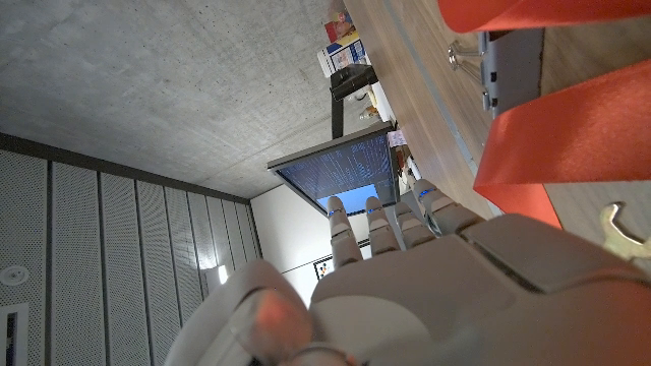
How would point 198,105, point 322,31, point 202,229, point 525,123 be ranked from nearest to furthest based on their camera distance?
point 525,123, point 322,31, point 198,105, point 202,229

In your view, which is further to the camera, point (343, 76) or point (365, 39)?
point (343, 76)

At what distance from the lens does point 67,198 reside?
1211 millimetres

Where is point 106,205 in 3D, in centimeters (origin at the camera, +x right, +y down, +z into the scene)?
(-132.7, 6.4, 135.8)

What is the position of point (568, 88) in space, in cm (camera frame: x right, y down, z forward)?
(10.6, -4.3, 9.9)

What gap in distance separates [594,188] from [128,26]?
1.296m

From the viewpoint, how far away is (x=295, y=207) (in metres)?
2.528

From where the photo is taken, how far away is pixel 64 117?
110.5 cm

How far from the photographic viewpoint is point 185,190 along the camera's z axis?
192.6cm

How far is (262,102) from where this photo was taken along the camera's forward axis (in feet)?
4.584

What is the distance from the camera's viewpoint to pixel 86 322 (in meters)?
1.102

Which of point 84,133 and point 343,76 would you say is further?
point 84,133

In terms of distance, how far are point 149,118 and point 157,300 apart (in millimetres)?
1019

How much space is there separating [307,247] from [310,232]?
151 mm

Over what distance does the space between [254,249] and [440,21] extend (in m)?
2.544

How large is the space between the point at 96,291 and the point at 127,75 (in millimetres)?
1016

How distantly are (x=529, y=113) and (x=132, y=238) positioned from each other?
74.08 inches

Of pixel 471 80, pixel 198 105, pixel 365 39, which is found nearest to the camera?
pixel 471 80

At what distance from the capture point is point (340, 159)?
0.675m

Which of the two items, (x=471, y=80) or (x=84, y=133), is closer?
(x=471, y=80)

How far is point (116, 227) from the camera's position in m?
1.362

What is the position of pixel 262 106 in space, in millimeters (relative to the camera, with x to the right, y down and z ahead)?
(-403, -513, 1428)

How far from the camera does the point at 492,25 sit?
0.319 ft
